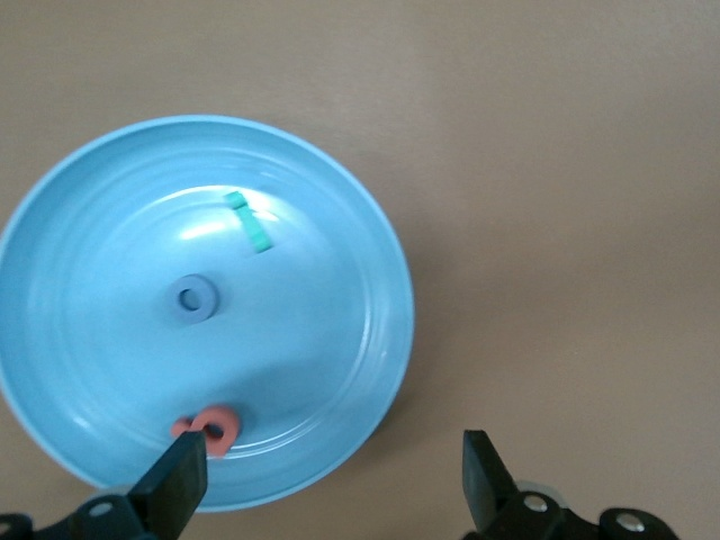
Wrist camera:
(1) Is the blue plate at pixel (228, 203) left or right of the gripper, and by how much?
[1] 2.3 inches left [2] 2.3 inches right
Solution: 1
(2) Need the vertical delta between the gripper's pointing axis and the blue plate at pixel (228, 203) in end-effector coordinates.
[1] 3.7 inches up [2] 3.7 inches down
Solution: 1
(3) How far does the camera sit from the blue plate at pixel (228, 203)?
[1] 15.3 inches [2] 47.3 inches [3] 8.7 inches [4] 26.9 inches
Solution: 3
